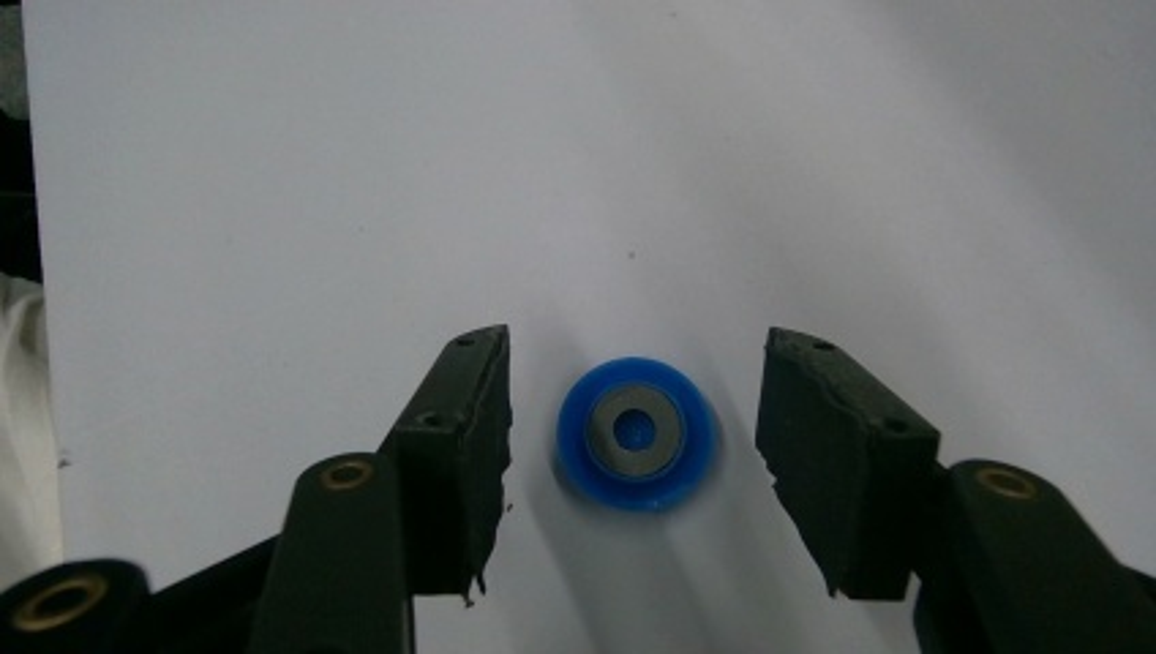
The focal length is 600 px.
breadth of the blue disc near 644,470	0.030 meters
